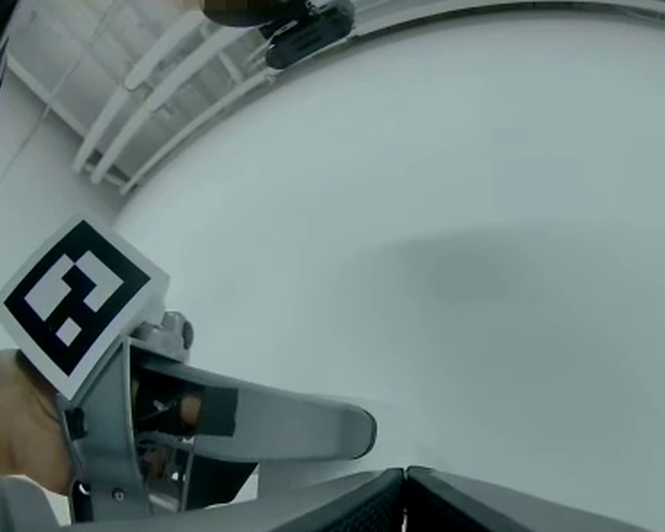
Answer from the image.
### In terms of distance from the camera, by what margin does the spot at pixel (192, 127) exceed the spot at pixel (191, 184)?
Estimated 57.9cm.

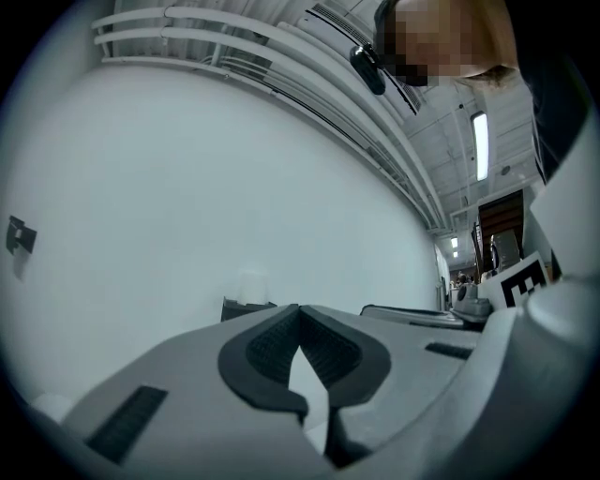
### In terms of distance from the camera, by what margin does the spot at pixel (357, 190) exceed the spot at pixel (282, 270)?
Estimated 55.8cm.

